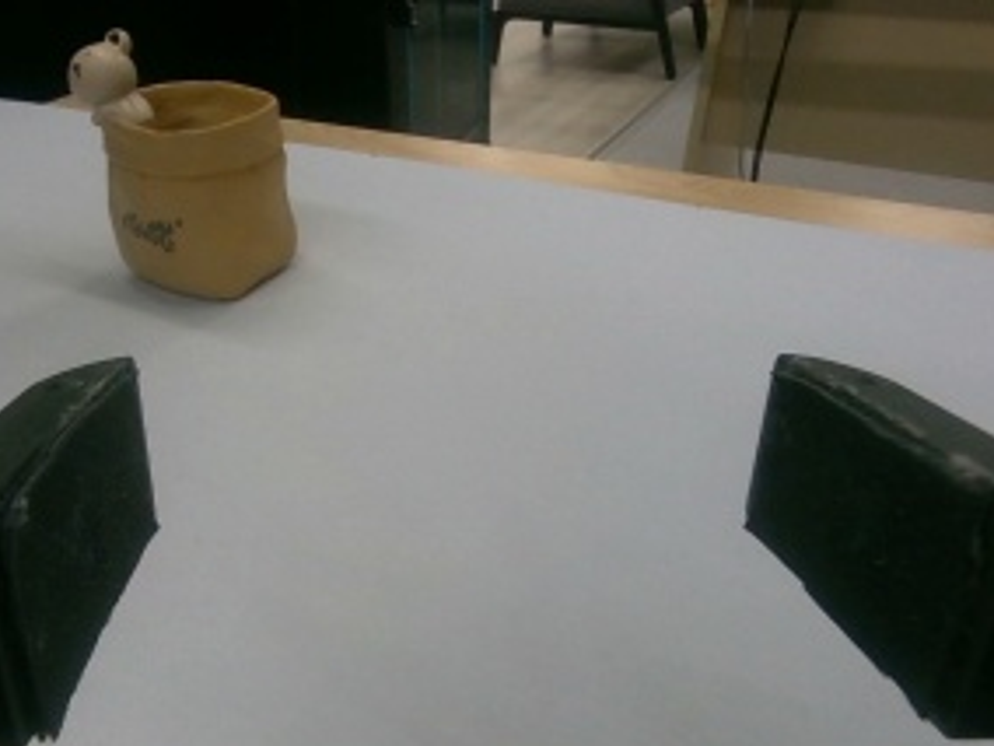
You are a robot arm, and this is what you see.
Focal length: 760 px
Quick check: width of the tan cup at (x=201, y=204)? About 8.0 centimeters
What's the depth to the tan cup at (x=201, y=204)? About 31.6 centimeters
